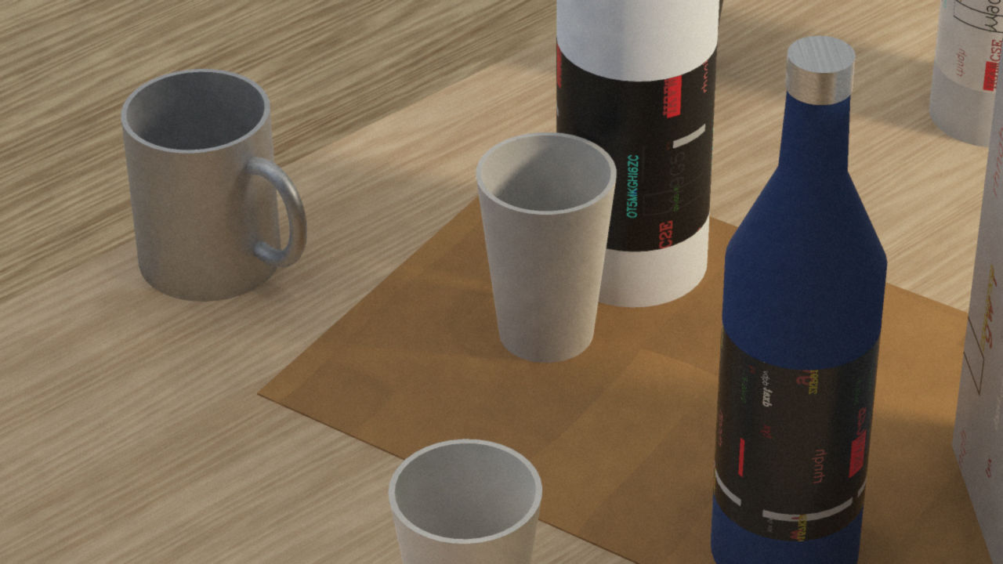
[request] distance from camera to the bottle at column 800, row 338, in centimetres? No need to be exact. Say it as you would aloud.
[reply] one hundred twenty-four centimetres
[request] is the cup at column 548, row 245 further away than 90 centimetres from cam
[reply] yes
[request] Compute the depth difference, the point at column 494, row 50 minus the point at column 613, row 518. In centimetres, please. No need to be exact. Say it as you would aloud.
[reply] one hundred forty-nine centimetres
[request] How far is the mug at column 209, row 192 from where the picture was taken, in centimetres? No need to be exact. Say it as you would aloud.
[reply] one hundred forty-nine centimetres
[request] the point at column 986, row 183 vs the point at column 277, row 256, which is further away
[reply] the point at column 277, row 256
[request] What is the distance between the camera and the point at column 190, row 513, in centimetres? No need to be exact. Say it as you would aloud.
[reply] one hundred forty centimetres
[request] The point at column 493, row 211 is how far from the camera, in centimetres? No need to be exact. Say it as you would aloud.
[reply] one hundred forty-three centimetres
